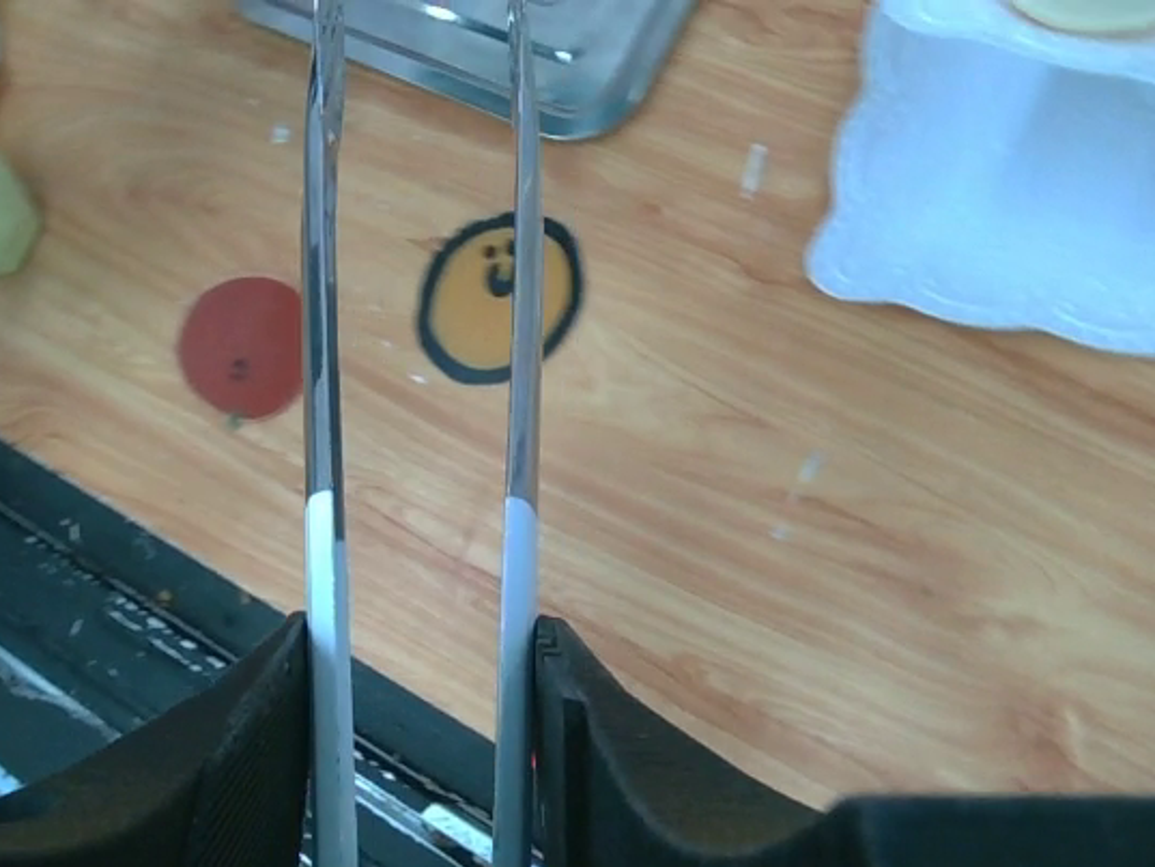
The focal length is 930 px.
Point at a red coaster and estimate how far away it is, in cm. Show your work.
Location: (244, 323)
Endpoints: (240, 278), (240, 418)
Size in pixels = 418 − 278 = 140 px
True size ≈ 7.8 cm
Distance = focal length × true size ÷ size in pixels = 930 × 7.8 ÷ 140 = 51.8 cm
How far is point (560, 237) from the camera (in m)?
0.453
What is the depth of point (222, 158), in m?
0.517
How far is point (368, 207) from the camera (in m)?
0.487
